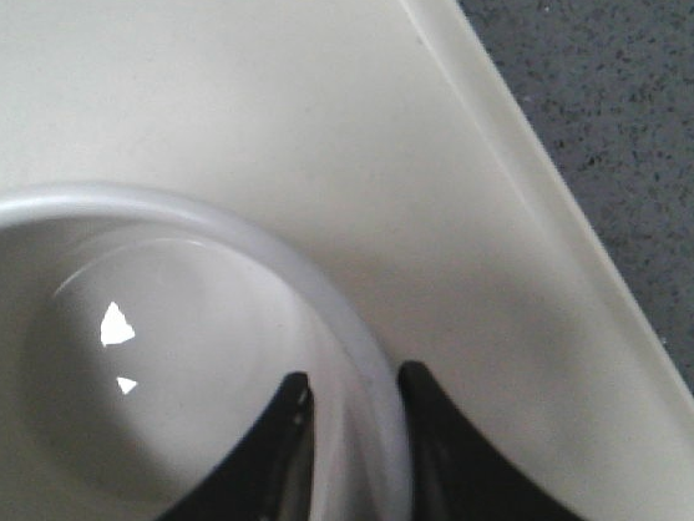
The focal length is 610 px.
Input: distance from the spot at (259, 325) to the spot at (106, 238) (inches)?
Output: Approx. 2 inches.
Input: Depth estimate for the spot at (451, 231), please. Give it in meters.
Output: Approx. 0.19 meters.
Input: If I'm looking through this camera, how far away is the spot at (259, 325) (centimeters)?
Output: Approx. 18 centimeters.
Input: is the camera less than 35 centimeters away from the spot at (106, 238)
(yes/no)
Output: Yes.
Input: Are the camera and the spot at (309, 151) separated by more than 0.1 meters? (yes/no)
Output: Yes.
